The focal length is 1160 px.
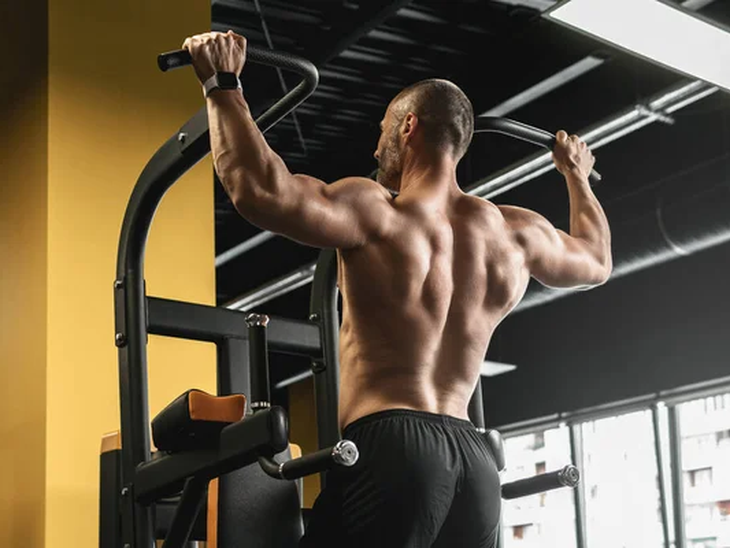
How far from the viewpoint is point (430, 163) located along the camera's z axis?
7.71 ft

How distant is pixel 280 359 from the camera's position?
12.0m

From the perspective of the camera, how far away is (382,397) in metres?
2.14

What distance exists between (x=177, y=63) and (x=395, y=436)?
82 cm

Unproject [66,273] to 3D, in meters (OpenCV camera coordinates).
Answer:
(-0.96, 0.00, 3.74)

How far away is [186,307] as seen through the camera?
299 centimetres

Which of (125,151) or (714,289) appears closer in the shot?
(125,151)

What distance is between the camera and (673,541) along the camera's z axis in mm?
8680

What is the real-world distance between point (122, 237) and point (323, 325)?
0.59m

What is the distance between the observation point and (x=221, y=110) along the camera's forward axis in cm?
215

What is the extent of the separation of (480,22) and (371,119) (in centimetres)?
126

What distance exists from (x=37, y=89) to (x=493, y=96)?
3244 mm

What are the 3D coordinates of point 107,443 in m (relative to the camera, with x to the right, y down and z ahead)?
(-0.70, 0.46, 3.14)

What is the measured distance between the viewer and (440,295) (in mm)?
2212

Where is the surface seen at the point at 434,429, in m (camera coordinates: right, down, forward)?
(0.13, 0.28, 2.13)

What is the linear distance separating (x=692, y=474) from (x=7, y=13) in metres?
6.16

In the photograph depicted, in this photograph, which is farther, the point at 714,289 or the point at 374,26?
the point at 714,289

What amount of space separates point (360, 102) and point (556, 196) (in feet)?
5.38

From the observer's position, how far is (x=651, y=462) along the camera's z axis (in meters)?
8.94

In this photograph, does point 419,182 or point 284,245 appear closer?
point 419,182

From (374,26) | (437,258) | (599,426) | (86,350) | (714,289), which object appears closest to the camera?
(437,258)

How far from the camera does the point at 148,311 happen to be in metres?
2.89

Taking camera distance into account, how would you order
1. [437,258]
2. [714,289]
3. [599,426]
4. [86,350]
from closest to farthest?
[437,258]
[86,350]
[714,289]
[599,426]
